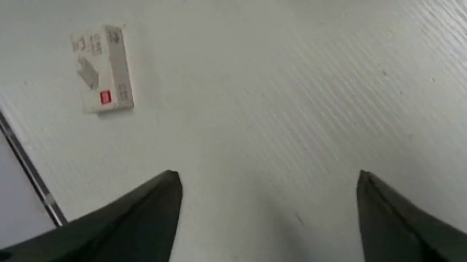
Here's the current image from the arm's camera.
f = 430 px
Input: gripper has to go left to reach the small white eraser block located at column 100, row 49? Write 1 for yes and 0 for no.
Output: 1
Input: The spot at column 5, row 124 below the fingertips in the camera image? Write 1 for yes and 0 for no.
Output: 0
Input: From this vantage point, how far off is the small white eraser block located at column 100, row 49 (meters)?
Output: 0.279 m
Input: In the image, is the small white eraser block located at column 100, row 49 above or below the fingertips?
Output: above
